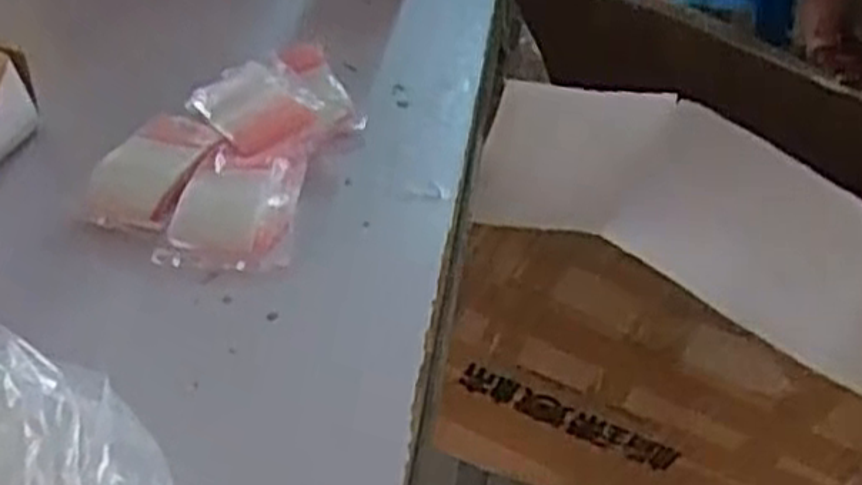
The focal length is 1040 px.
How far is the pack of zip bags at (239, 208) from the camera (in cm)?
62.7
